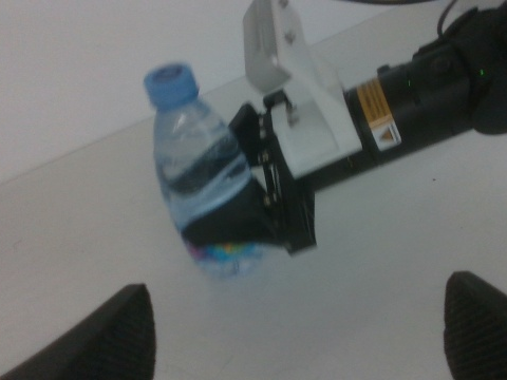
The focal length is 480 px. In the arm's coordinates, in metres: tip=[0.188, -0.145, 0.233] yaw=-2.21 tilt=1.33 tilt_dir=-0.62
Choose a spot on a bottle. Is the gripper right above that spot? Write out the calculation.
Bottle: at (202, 168)
Going straight down, the gripper lands: below the picture
Gap right in the picture: about -0.063 m
Gap up in the picture: about 0.165 m
Picture right, in the arm's axes = (cos(yaw), sin(yaw)) = (cos(-2.21), sin(-2.21)) = (-0.597, -0.803)
Picture up, in the arm's axes = (-sin(yaw), cos(yaw)) = (0.803, -0.597)
Move = gap right * picture right + gap up * picture up = -0.063 * (-0.597, -0.803) + 0.165 * (0.803, -0.597) = (0.170, -0.048) m
Goal = tip + move = (0.188, -0.145) + (0.170, -0.048) = (0.358, -0.193) m
Length of the move = sqrt(0.170^2 + (-0.048)^2) = 0.177 m
Lined up (within 0.02 m)? 0.177 >= 0.02, so no
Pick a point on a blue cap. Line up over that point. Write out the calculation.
Blue cap: at (169, 82)
Going straight down, the gripper lands: below the picture
Gap right in the picture: about -0.074 m
Gap up in the picture: about 0.187 m
Picture right, in the arm's axes = (cos(yaw), sin(yaw)) = (cos(-2.21), sin(-2.21)) = (-0.597, -0.803)
Picture up, in the arm's axes = (-sin(yaw), cos(yaw)) = (0.803, -0.597)
Move = gap right * picture right + gap up * picture up = -0.074 * (-0.597, -0.803) + 0.187 * (0.803, -0.597) = (0.194, -0.052) m
Goal = tip + move = (0.188, -0.145) + (0.194, -0.052) = (0.382, -0.197) m
Length of the move = sqrt(0.194^2 + (-0.052)^2) = 0.201 m
Lined up to begin with (within 0.02 m)? 0.201 >= 0.02, so no
